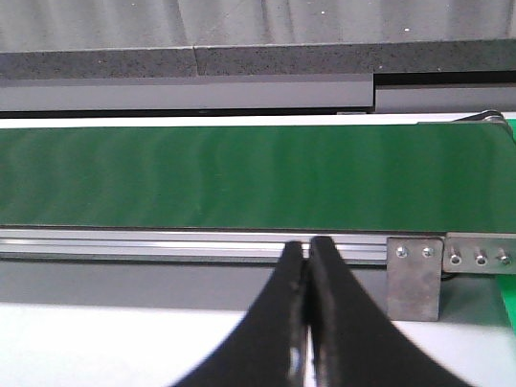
Would you need to subtract from the metal bracket's x-coordinate to reach the centre's x?
yes

To look directly at the metal bracket, should a person facing the camera head-on turn left or right?
left

